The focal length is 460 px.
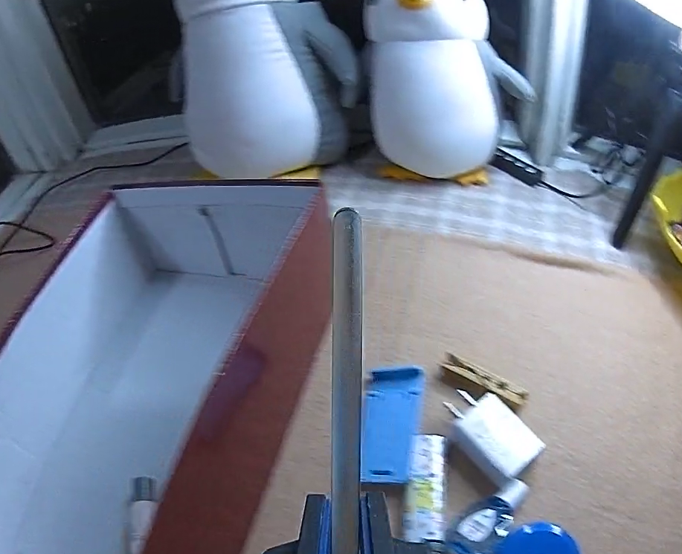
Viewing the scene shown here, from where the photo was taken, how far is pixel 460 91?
0.38m

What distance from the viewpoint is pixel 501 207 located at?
16.48 inches

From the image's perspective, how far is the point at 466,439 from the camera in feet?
0.81

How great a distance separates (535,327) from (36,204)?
2.242 ft

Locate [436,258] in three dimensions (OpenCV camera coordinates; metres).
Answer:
(0.078, -0.017, 0.376)

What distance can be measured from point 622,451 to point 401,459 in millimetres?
149

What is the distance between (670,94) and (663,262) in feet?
0.51

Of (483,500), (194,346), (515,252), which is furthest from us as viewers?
(515,252)

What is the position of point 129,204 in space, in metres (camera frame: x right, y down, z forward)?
(-0.173, -0.067, 0.352)

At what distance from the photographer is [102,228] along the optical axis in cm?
33.8

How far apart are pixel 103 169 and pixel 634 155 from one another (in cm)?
67.0

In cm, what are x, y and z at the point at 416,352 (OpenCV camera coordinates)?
(5.3, 5.1, 31.4)

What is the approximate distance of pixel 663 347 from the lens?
0.29 m

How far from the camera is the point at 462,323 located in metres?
0.33

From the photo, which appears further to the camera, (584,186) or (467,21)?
(584,186)

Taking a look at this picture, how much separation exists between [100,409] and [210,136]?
0.950 feet

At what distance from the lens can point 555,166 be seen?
1.515ft

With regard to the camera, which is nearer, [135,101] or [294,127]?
[294,127]

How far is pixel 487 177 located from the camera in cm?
45.6

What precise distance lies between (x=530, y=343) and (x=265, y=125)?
1.008ft

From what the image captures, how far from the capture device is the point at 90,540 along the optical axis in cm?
24.0

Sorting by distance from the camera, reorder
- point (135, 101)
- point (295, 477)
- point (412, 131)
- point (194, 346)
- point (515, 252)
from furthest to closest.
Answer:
point (135, 101), point (412, 131), point (515, 252), point (194, 346), point (295, 477)

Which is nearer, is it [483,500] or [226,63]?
[483,500]
